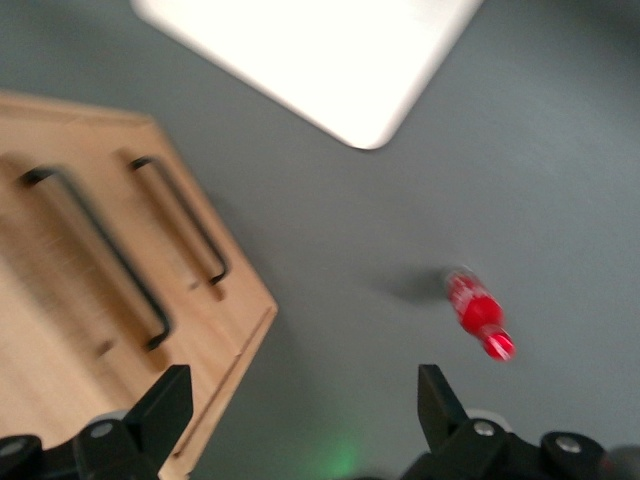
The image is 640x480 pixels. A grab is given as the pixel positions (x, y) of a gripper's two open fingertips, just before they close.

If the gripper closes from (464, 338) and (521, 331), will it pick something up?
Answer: Yes

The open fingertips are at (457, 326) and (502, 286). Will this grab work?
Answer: No

